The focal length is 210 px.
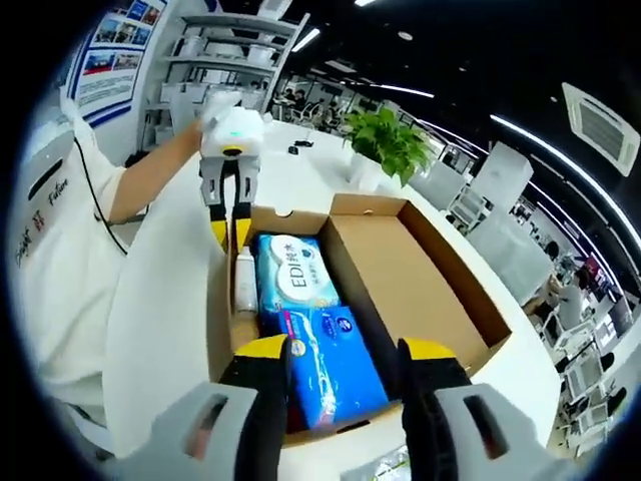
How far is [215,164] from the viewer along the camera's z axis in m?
0.23

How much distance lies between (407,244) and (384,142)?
0.48 meters

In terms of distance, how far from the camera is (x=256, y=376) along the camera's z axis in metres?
0.07

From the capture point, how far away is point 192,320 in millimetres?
212

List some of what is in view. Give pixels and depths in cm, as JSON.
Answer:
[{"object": "blue pack", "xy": [331, 361], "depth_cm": 19.2}]

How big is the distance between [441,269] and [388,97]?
545.4 centimetres

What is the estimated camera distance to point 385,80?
3823 mm

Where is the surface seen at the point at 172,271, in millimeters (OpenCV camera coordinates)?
(-247, 40, 246)

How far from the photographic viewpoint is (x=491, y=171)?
4.04 m

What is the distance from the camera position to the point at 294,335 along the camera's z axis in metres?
0.20

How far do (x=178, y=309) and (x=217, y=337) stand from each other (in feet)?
0.22

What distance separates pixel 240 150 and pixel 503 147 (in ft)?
19.53

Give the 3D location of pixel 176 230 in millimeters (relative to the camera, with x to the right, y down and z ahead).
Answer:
(-290, -25, 302)

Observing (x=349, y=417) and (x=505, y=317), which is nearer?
(x=349, y=417)

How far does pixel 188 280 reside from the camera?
250mm

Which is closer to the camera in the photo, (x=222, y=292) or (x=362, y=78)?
(x=222, y=292)

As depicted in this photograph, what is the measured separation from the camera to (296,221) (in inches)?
13.06

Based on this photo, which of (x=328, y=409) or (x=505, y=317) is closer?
(x=328, y=409)
